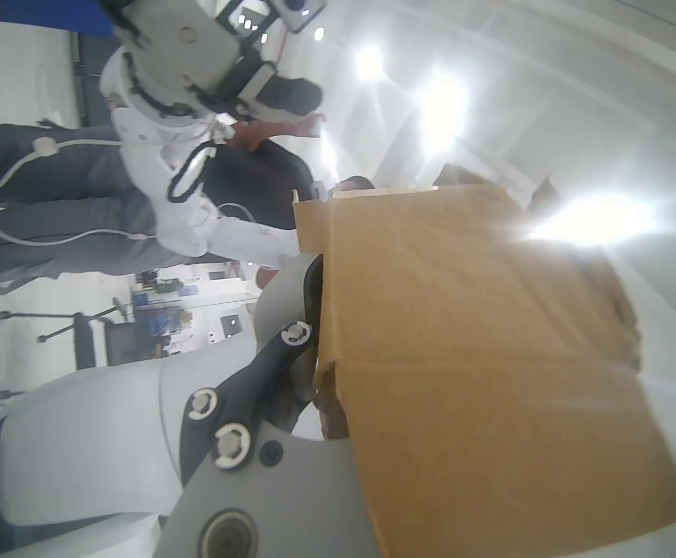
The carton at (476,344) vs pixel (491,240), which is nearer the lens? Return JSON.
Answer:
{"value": "carton at (476,344)"}
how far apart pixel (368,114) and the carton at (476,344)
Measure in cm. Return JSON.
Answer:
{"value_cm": 619.4}
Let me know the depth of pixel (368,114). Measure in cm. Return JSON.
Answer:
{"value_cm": 516.7}
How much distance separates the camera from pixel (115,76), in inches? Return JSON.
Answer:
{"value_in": 8.3}
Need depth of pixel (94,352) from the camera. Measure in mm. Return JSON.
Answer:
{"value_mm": 1650}
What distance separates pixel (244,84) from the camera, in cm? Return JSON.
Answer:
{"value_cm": 15.2}
